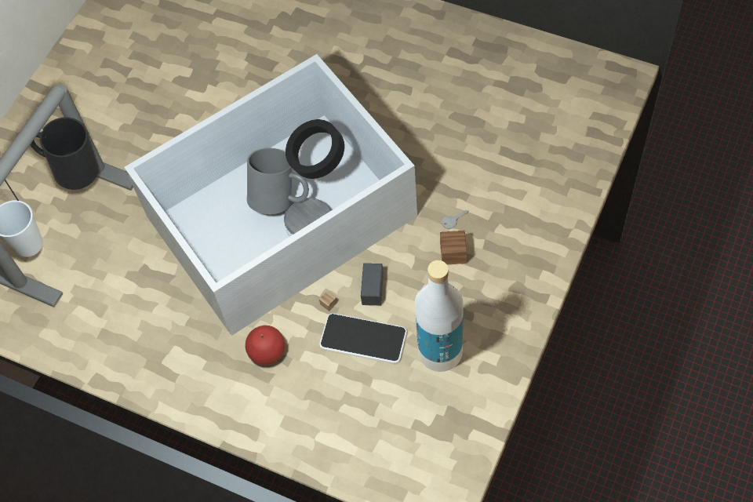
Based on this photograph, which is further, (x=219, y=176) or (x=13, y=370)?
(x=13, y=370)

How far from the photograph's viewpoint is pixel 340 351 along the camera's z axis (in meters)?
1.98

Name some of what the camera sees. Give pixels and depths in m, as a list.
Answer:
- cube [328, 300]: 2.009 m
- block [372, 284]: 2.001 m

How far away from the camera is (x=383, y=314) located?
2.01m

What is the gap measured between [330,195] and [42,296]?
54.6 cm

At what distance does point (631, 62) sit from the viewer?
224.2 cm

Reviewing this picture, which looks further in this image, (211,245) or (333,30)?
(333,30)

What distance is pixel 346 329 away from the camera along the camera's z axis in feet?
6.55

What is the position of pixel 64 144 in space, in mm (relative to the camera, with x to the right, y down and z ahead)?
(-552, -188, 2045)

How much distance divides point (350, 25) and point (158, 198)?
546 mm

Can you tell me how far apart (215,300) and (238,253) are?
193 mm

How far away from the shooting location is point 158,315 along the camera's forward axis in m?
2.04

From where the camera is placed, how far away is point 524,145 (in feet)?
7.10

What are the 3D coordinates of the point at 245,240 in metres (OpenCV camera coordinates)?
(-0.237, -0.019, 2.099)

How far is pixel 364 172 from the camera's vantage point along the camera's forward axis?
2154 mm

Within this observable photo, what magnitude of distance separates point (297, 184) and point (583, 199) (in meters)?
0.53

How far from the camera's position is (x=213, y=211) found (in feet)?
7.00

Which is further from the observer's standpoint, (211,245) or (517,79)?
(517,79)
